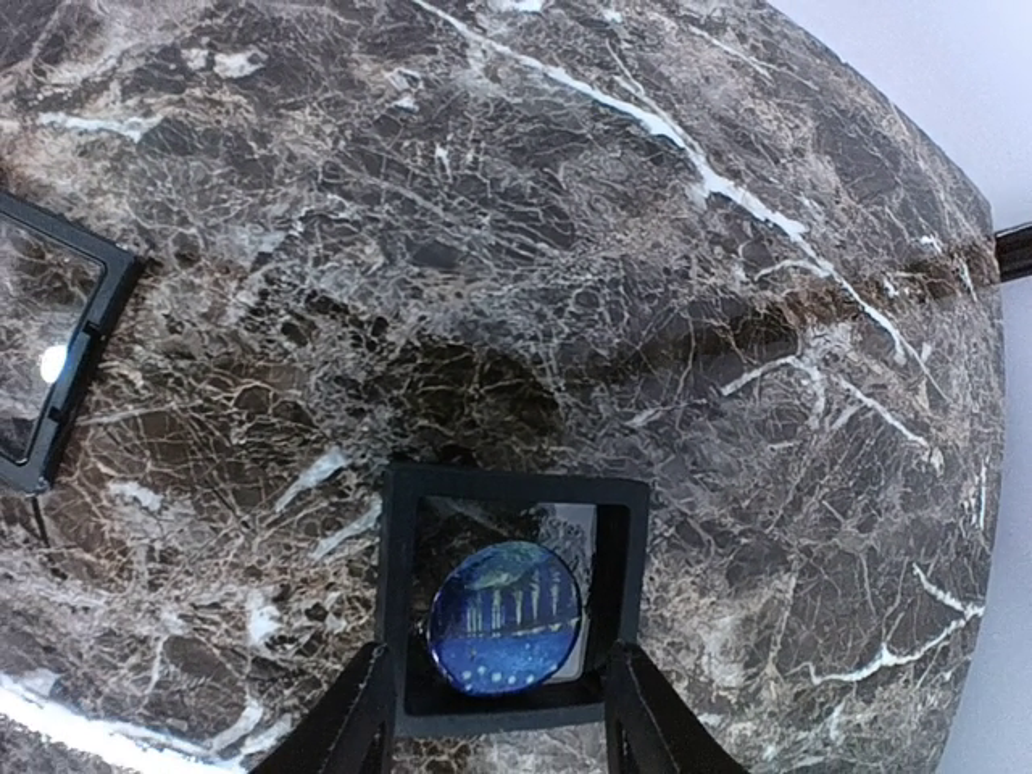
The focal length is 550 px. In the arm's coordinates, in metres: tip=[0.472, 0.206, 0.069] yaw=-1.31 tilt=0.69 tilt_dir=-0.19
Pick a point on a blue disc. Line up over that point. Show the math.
Blue disc: pixel (505, 640)
Where the gripper would land: (455, 624)
Error right in the image ~ 0.013 m
Error up in the image ~ -0.006 m
Image right, in the arm's axes = (cos(yaw), sin(yaw)) = (cos(-1.31), sin(-1.31)) = (0.258, -0.966)
Image up, in the arm's axes = (-sin(yaw), cos(yaw)) = (0.966, 0.258)
Move = error right * image right + error up * image up = 0.013 * (0.258, -0.966) + (-0.006) * (0.966, 0.258) = (-0.002, -0.014) m
Target = tip + move = (0.472, 0.206) + (-0.002, -0.014) = (0.470, 0.192) m
Length of the move = sqrt((-0.002)**2 + (-0.014)**2) = 0.014 m
Lined up before the move (within 0.02 m)? 0.014 < 0.02, so yes
